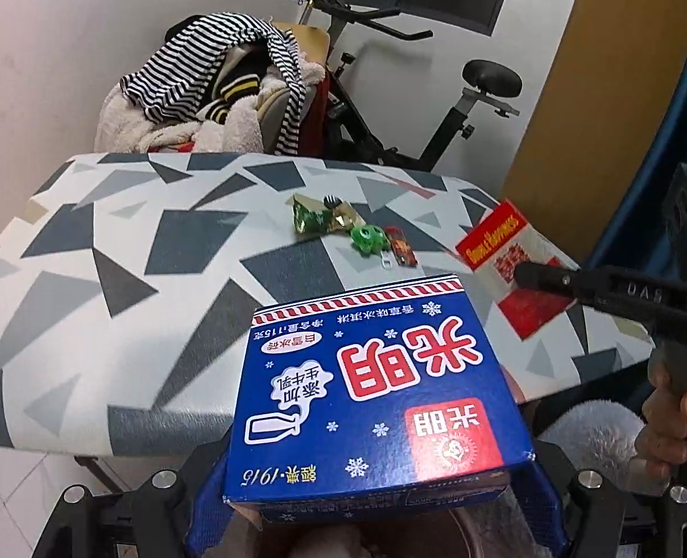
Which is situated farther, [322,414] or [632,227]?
[632,227]

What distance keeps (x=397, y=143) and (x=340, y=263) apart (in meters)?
1.223

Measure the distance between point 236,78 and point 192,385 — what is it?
0.844 meters

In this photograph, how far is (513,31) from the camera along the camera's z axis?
99.8 cm

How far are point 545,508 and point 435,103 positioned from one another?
4.935 feet

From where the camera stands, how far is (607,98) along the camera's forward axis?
0.556m

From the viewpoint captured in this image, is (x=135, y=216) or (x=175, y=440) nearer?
(x=175, y=440)

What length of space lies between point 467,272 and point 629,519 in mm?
410

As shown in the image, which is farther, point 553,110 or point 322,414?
point 553,110

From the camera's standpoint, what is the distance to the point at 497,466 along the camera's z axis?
7.1 cm

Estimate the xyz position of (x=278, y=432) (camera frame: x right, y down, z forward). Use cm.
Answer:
(-1.9, 4.2, 9.0)

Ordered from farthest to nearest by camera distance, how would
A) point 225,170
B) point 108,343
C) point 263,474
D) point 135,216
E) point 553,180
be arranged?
1. point 553,180
2. point 225,170
3. point 135,216
4. point 108,343
5. point 263,474

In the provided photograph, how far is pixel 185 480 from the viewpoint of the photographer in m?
0.072

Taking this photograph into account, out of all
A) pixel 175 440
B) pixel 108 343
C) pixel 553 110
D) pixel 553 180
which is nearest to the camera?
pixel 175 440

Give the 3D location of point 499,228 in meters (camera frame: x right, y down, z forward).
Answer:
(0.109, -0.037, 0.229)

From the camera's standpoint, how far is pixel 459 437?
8.1 cm

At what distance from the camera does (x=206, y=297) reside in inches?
12.15

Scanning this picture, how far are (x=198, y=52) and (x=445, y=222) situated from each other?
2.674 ft

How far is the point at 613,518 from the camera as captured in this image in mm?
43

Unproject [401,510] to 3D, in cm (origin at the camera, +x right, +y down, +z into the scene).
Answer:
(1.6, 6.8, 8.6)

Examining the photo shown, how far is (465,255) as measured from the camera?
0.803 ft

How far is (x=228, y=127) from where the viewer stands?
74.5 centimetres

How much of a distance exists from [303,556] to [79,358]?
15.78 inches
